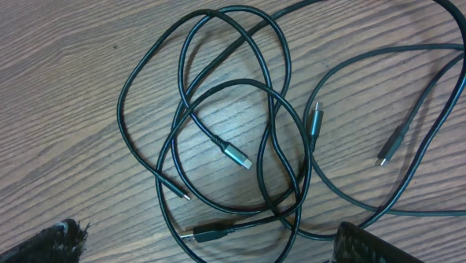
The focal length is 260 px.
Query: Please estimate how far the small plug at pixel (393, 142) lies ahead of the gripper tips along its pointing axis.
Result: approx. 12.6 centimeters
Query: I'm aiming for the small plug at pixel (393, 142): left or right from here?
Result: right
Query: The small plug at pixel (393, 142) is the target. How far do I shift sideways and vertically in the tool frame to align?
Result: right: 15.4 centimeters, down: 2.1 centimeters
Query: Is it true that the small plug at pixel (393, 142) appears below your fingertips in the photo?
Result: no
